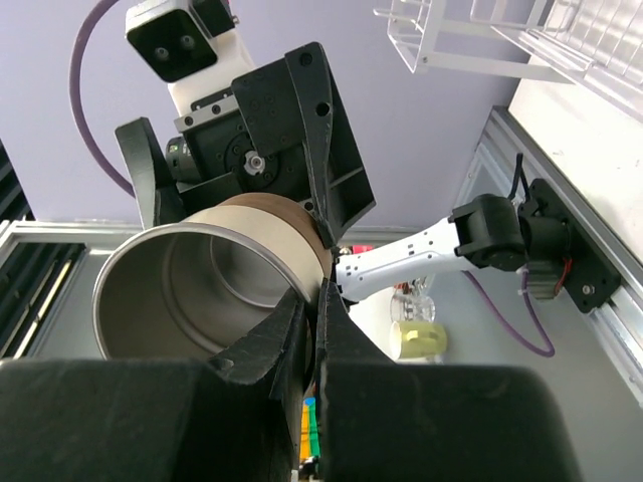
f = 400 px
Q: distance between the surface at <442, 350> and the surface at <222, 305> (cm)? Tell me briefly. Around 78.5 cm.
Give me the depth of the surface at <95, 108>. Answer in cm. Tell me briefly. 65.2 cm or so.
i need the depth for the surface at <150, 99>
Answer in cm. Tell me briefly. The surface at <150, 99> sits about 65.0 cm away.
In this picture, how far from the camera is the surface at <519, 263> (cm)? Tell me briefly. Maybe 47.8 cm.
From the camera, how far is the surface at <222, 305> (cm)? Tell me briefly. The surface at <222, 305> sits about 18.6 cm away.
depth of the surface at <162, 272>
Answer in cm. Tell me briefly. The camera is 16.1 cm from the surface at <162, 272>.
